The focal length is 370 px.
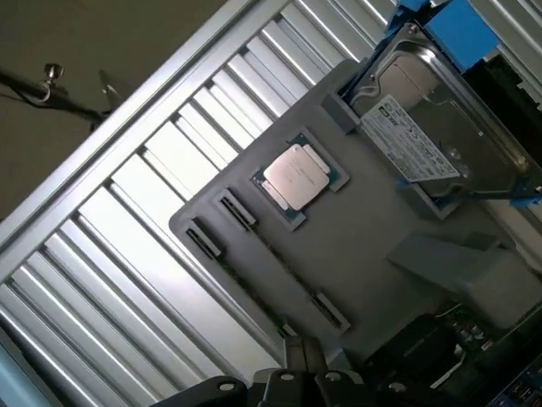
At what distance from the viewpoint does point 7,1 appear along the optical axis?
3.944 ft

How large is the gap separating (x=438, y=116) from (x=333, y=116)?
122 mm

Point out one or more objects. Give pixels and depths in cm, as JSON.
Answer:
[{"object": "tray", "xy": [394, 216], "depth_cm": 30.2}, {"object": "square silver processor", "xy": [297, 177], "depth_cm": 28.8}, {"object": "hard drive", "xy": [441, 140], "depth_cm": 19.4}]

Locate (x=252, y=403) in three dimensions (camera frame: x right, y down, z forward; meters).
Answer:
(-0.005, 0.056, 0.100)

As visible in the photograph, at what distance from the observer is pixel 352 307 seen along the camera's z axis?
0.302 m

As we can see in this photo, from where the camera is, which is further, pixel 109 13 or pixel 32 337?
pixel 109 13

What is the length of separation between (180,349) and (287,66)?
26.0 cm

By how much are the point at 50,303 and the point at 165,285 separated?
10.1 centimetres

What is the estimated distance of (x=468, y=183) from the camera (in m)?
0.204

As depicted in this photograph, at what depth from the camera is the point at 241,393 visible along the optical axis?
99 mm

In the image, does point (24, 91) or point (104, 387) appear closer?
point (104, 387)

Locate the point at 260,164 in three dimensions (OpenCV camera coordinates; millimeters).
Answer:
(-9, -32, 300)

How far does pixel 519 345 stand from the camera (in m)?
0.303

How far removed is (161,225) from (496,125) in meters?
0.251

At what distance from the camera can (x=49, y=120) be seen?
119.6 cm

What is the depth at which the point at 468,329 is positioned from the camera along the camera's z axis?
24.1 cm

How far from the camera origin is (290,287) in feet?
0.988

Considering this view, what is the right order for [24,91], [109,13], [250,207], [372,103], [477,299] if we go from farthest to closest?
[109,13] > [24,91] > [250,207] > [372,103] > [477,299]
